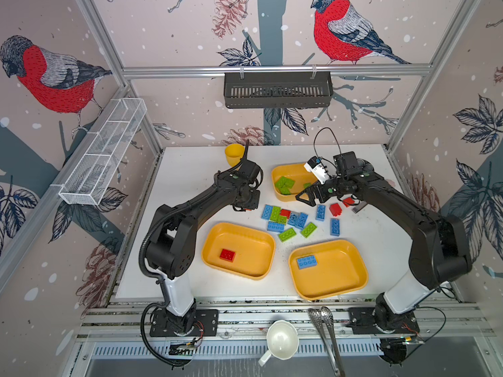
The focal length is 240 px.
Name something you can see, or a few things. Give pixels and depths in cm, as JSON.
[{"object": "white measuring cup", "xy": [283, 340], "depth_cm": 70.8}, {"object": "metal tongs", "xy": [323, 318], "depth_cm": 70.4}, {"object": "blue lego brick", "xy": [334, 222], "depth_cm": 95.6}, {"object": "white wire mesh shelf", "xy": [85, 184], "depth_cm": 71.2}, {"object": "black hanging wire basket", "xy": [248, 90], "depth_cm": 110.3}, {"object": "green lego brick", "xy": [309, 228], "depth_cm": 95.0}]
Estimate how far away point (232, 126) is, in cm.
119.8
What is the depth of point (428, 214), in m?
0.506
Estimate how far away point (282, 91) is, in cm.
109.6
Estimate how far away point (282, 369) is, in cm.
67.2
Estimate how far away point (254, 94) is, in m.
1.092
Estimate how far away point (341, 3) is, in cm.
82.6
